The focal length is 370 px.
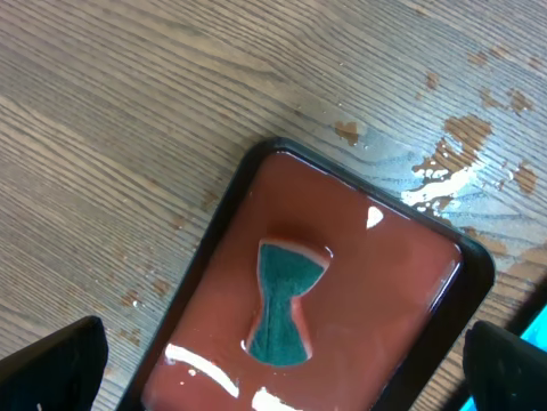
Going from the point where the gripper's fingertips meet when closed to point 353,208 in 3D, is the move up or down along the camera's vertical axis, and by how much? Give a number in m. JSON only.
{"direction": "up", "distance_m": 0.032}

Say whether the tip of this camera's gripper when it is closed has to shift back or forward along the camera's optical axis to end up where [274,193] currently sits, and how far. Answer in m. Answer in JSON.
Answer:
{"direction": "forward", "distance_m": 0.190}

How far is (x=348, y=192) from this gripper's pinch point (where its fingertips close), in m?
0.20

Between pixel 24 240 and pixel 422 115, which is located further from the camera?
pixel 24 240

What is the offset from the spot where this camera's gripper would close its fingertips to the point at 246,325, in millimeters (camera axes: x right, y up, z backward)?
(-24, -64, -208)

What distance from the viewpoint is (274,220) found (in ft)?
0.95

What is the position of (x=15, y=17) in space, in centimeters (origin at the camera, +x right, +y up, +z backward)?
(-20.5, 14.9, -30.0)

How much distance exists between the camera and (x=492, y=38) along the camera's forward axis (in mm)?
258

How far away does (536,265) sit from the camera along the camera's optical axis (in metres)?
0.27

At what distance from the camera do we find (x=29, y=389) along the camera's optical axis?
6.9cm

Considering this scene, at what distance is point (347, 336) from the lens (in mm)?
294

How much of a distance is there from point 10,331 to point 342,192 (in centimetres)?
31.4

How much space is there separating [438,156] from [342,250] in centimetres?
10.1

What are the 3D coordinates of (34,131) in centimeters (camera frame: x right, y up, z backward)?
(-19.5, 6.0, -30.8)

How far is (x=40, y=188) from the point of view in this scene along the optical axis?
31.3 cm

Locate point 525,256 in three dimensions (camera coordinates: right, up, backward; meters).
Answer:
(0.192, -0.039, -0.273)

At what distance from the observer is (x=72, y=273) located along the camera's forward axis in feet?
1.05

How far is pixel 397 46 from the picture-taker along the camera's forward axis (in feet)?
0.88

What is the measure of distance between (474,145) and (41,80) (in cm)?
34.2

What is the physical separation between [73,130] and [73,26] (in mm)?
81

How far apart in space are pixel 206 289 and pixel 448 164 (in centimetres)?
21.1

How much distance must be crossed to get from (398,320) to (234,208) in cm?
15.6

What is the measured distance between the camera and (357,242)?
0.929 feet

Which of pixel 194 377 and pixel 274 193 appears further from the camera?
pixel 194 377

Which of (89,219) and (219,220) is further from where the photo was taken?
(89,219)
